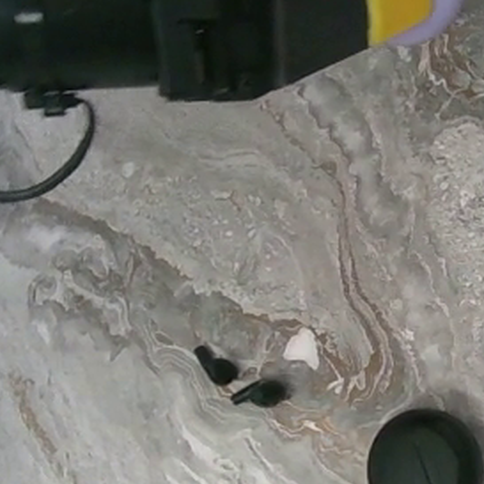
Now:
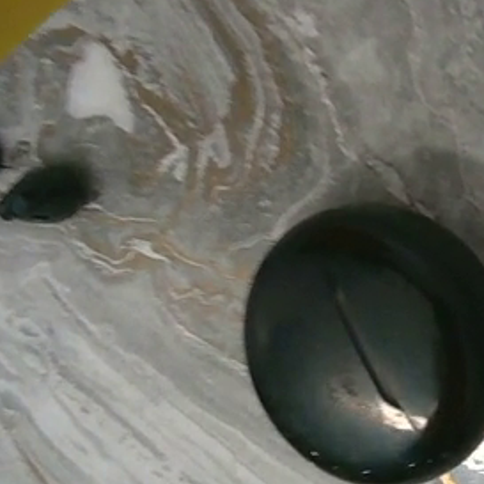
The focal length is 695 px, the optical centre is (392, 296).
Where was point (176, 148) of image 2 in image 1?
[338, 378]
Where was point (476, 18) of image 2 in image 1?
[479, 342]
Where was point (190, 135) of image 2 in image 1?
[347, 374]
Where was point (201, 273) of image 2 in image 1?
[340, 438]
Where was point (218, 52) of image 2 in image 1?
[367, 340]
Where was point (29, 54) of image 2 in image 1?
[268, 327]
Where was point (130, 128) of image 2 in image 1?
[316, 367]
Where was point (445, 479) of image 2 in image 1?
out of view
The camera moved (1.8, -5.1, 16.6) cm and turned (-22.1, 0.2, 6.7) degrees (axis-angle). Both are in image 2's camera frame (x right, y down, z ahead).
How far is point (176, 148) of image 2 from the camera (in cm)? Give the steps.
In image 1: (338, 378)
Lens distortion: small
With the camera's turn undone = (338, 378) rotated by (22.1, -0.2, -6.7) degrees = (328, 112)
Parallax in x = 328 - 176 = 152 px
Pixels from centre = 328 - 392 = -64 px
Depth = (focal length * move right - pixels from centre * move ahead) / parallax = (695 * 1.8 - (-64) * 16.6) / 152 = (1251 - (-1062.4)) / 152 = 2313.4 / 152 = 15.2 cm
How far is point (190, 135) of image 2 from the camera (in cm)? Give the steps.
In image 1: (347, 374)
Lens distortion: small
With the camera's turn undone = (347, 374) rotated by (22.1, -0.2, -6.7) degrees = (337, 106)
Parallax in x = 337 - 190 = 147 px
Pixels from centre = 337 - 392 = -55 px
Depth = (focal length * move right - pixels from centre * move ahead) / parallax = (695 * 1.8 - (-55) * 16.6) / 147 = (1251 - (-913)) / 147 = 2164 / 147 = 14.7 cm
